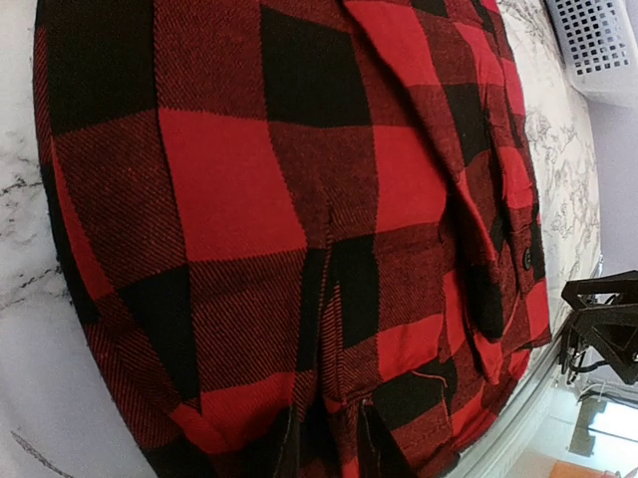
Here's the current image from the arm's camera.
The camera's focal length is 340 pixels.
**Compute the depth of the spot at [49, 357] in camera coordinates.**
It's 6.4 cm away.

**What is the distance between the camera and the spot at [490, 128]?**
Depth: 15.3 cm.

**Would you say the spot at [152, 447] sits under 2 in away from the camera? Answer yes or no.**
No

